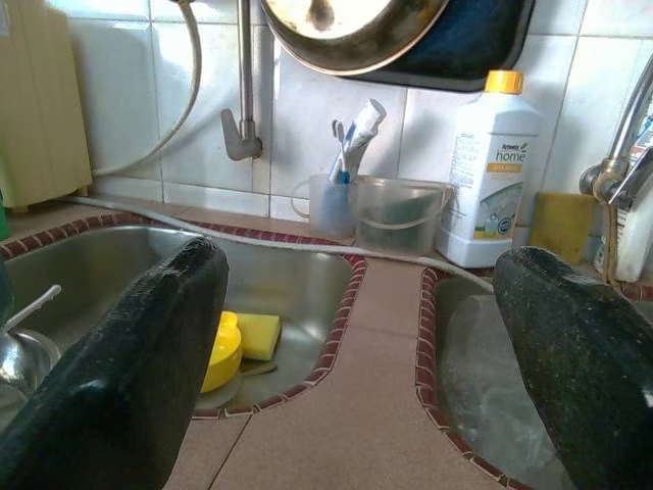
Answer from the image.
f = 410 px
- Pixel x=628, y=43 is how far from the camera (centimeters)?
= 49.3
- What's the camera depth reading for pixel x=373, y=144 (centimeters)?
= 59.4
- Pick the farther one: pixel x=339, y=27 or pixel x=45, y=114.
= pixel x=45, y=114
- Between pixel x=339, y=27 and pixel x=373, y=144, what's the distance (centimeters)?
= 16.8
- Please determine whether pixel x=298, y=399 is closer to the camera than pixel x=298, y=357. (yes/no)
= yes
